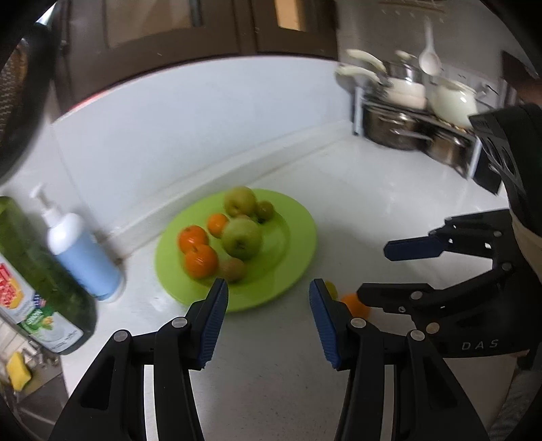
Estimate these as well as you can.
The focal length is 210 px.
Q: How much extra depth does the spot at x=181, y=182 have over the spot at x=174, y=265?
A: 7.8 centimeters
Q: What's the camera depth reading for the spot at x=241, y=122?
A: 34.7 centimeters
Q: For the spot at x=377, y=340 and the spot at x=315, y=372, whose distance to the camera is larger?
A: the spot at x=315, y=372
